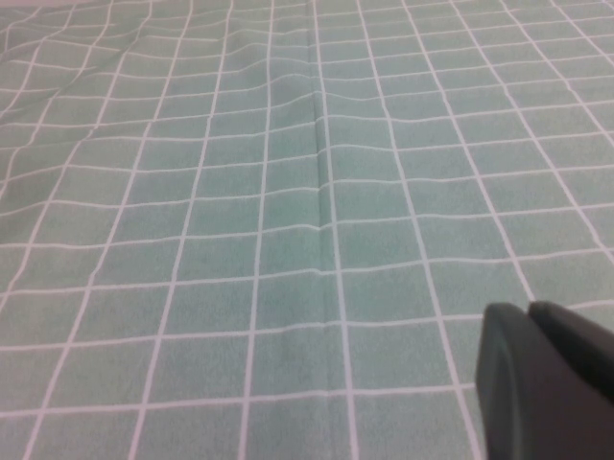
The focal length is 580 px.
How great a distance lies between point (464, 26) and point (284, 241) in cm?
32.5

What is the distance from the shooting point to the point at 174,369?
0.917 ft

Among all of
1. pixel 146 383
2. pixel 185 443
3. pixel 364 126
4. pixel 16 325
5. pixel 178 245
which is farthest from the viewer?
pixel 364 126

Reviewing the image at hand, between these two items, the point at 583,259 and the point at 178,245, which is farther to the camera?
the point at 178,245

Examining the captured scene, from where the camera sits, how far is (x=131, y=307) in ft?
1.040

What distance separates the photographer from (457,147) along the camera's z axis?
0.394 m

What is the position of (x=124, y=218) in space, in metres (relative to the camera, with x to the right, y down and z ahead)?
(-0.114, -0.012, 0.377)

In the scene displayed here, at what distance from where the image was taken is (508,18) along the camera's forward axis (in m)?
0.539

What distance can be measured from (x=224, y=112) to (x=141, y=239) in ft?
0.504

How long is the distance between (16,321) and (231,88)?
0.270 meters

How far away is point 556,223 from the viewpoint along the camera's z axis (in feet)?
1.057

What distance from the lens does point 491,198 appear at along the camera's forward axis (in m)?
0.346

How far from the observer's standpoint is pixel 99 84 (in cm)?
52.6

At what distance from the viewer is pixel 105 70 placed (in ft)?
1.791

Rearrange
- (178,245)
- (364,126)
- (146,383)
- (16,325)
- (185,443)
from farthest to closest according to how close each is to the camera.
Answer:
(364,126), (178,245), (16,325), (146,383), (185,443)

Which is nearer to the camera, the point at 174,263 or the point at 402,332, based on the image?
the point at 402,332

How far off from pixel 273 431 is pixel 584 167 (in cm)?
25.1

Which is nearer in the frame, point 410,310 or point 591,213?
point 410,310

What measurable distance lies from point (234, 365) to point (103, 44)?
44.3cm

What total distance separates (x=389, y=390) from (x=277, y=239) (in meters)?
0.123

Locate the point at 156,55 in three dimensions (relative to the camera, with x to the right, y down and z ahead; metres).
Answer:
(-0.137, -0.176, 0.563)

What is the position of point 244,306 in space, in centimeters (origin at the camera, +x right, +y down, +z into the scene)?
(-2.9, 3.7, 30.7)

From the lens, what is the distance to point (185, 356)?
28.5 cm
